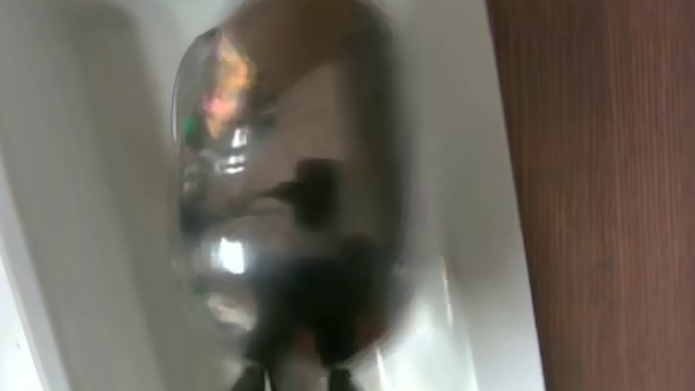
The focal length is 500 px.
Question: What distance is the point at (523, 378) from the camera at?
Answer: approx. 19.6 cm

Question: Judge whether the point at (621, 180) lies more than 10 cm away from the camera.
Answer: yes

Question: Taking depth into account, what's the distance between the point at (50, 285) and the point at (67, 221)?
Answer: approx. 2.0 cm

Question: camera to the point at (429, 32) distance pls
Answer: approx. 17.5 cm

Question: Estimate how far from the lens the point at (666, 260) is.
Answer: approx. 21.5 cm

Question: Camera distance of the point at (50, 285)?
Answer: approx. 13.6 cm

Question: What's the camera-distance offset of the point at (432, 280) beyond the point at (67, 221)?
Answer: approx. 4.6 cm

